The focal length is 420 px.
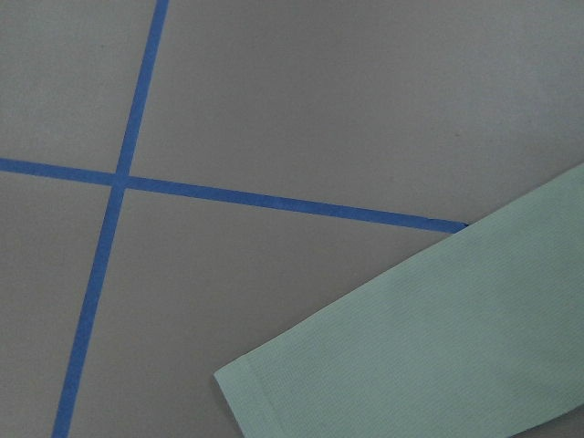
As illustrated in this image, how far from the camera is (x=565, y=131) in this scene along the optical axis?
1.170 feet

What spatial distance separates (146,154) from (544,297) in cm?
31.8

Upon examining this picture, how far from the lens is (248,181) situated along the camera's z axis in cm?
32.4

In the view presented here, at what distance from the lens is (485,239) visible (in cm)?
32.5

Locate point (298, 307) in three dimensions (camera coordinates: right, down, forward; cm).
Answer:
(0.5, 6.1, 30.2)

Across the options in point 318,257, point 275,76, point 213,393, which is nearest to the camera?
point 213,393

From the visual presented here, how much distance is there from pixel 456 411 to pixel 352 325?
3.58 inches

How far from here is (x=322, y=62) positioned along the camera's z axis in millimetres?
356

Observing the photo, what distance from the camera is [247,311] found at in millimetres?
299

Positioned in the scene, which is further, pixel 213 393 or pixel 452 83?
pixel 452 83

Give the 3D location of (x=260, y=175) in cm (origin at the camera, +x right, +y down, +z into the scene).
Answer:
(-2.5, -3.5, 32.6)

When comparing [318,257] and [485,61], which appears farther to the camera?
[485,61]

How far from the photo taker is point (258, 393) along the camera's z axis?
284 millimetres

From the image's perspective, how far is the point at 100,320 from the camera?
29.0cm

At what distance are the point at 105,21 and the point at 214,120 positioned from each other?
5.08 inches

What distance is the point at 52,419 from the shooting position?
272 millimetres

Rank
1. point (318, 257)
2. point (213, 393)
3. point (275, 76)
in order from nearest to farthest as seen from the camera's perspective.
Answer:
point (213, 393) → point (318, 257) → point (275, 76)

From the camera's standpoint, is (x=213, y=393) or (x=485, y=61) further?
(x=485, y=61)

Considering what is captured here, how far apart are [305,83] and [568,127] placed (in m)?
0.226

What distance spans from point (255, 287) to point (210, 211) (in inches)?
2.61

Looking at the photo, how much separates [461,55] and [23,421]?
1.416 ft

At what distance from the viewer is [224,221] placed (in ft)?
1.032

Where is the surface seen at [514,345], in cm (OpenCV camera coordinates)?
(16.0, 8.9, 30.5)
